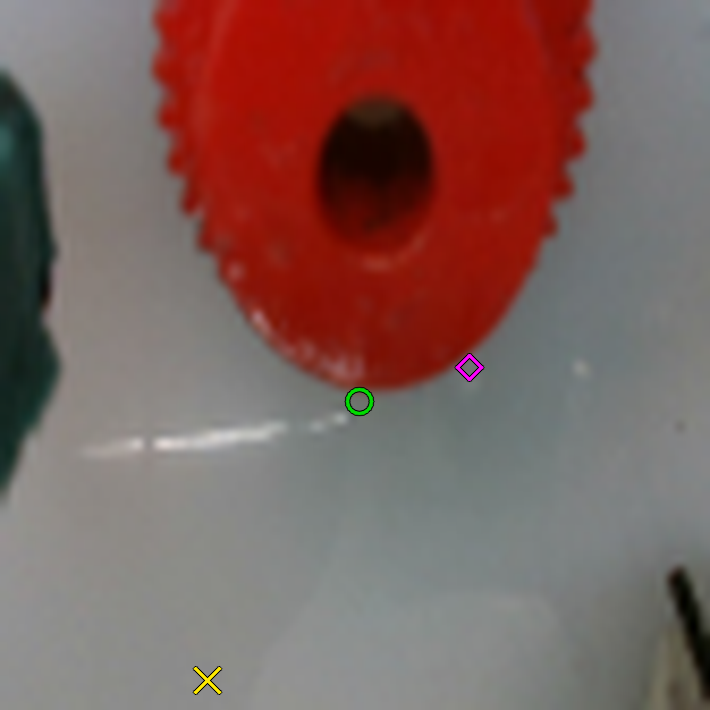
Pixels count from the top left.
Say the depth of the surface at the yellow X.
33 centimetres.
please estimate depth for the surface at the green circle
30 centimetres.
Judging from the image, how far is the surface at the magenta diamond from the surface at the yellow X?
23 centimetres.
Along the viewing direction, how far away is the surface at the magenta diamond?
30 centimetres.
